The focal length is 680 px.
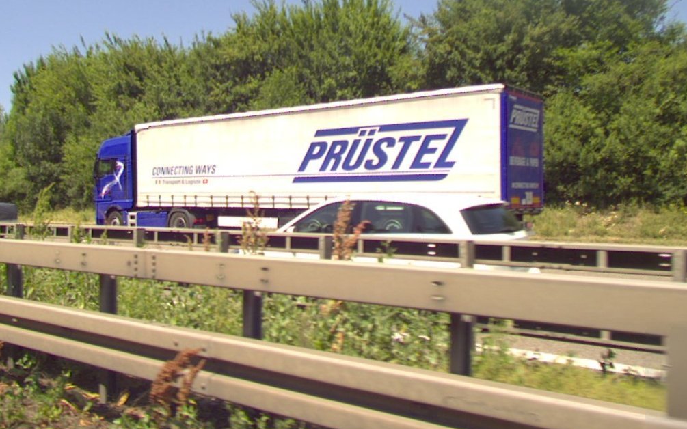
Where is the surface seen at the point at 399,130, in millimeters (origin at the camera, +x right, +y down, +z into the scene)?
(1406, -2133, 17987)

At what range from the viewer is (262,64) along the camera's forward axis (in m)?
36.6

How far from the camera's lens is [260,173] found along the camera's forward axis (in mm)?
20610

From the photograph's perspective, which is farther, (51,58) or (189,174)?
(51,58)

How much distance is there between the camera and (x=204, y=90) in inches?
1537

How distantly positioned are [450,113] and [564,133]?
2765mm

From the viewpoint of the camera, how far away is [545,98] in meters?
15.8

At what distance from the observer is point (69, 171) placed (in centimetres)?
4298

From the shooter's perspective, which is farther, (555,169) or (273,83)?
(273,83)

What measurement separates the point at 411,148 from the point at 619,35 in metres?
14.3

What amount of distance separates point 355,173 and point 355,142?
83cm

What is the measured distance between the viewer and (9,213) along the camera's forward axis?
21.7 m

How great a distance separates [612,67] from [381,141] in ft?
43.9

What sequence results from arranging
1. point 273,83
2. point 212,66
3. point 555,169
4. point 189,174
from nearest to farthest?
point 555,169 → point 189,174 → point 273,83 → point 212,66

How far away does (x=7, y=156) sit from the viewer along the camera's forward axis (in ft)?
153

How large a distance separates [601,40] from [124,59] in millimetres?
28760

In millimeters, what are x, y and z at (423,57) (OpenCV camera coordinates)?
(3663, -7234, 32574)

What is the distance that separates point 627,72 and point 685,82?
2.21 m

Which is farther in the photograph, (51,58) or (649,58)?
(51,58)

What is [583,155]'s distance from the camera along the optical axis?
1540 cm

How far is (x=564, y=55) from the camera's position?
26.3 metres

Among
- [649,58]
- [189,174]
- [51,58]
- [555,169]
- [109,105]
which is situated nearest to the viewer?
[555,169]

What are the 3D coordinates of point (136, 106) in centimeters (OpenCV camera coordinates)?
(-1306, -661, 4147)
